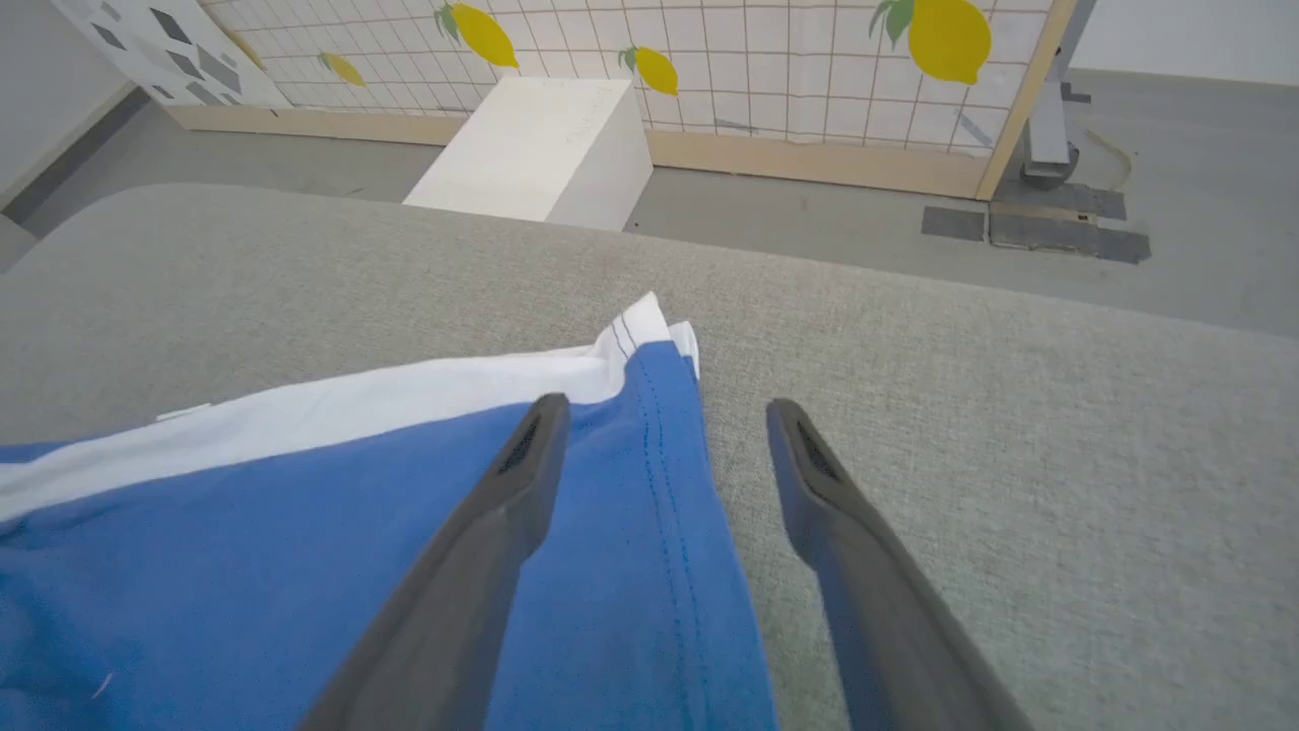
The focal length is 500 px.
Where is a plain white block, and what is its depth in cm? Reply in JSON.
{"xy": [538, 152], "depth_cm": 64.3}
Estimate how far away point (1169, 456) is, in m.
0.144
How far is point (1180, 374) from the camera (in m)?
0.158
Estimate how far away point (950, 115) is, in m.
0.564
